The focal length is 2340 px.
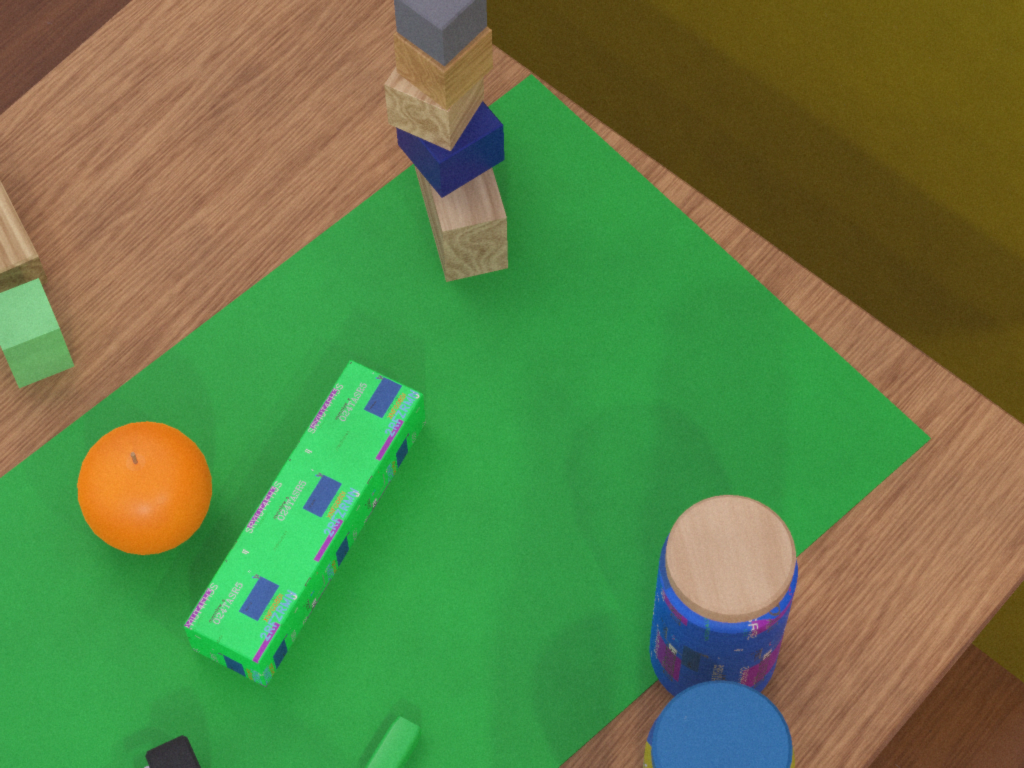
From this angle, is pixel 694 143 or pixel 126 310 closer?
pixel 126 310

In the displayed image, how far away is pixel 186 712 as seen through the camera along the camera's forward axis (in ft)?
4.078

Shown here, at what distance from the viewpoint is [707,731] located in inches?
42.47

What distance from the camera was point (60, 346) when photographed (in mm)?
1314

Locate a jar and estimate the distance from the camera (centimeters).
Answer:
[722, 595], 112.0 centimeters

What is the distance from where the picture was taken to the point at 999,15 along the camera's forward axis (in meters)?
1.362

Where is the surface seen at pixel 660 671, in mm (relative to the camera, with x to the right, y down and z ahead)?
(78, 151, 1229)

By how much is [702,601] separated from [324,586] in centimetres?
24.4

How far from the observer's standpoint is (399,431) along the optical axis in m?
1.275

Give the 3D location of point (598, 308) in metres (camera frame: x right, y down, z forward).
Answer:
(0.050, -0.044, 1.350)

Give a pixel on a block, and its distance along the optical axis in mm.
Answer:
(31, 334), 1296 mm

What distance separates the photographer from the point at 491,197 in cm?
131.8

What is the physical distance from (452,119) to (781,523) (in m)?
0.296

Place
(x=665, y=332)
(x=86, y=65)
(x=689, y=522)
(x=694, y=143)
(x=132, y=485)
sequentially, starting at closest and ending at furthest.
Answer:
1. (x=689, y=522)
2. (x=132, y=485)
3. (x=665, y=332)
4. (x=86, y=65)
5. (x=694, y=143)

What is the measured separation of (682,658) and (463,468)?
190mm

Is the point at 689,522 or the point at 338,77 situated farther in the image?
the point at 338,77

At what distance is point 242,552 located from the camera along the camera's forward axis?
124.4 cm

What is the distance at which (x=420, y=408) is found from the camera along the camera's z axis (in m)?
1.294

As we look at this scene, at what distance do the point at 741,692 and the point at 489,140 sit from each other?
37.0cm
